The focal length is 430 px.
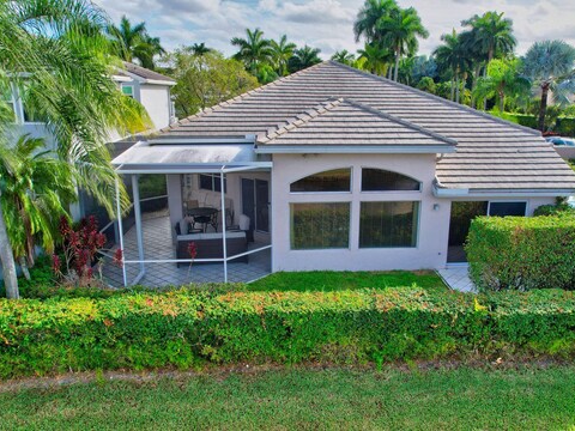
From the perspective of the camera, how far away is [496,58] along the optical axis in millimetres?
55500

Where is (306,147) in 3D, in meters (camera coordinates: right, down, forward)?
(0.56, -2.01, 12.83)

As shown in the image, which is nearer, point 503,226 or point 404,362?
point 404,362

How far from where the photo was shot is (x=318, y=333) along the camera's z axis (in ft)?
28.4

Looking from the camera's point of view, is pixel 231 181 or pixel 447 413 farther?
pixel 231 181

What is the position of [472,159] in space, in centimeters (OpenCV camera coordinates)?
(656, -197, 1506)

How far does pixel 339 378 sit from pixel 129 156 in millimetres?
9463

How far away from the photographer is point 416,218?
1430 cm

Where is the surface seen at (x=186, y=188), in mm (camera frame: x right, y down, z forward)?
(-4733, -1263, 20468)

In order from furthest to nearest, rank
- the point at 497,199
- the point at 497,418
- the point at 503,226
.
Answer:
the point at 497,199, the point at 503,226, the point at 497,418

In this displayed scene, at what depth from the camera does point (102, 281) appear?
1262 centimetres

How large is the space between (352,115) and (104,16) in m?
7.94

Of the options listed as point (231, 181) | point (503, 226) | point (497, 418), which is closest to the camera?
point (497, 418)

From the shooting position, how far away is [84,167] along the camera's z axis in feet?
37.4

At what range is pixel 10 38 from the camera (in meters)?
7.97

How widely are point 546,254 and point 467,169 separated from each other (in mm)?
4531

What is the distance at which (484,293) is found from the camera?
9.48 metres

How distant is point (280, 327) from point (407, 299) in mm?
2706

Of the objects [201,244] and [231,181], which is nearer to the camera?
[201,244]

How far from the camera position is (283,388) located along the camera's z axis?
8.31m

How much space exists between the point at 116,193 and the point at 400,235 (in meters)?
8.94

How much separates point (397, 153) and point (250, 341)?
7.70 m

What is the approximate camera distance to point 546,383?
27.2 ft
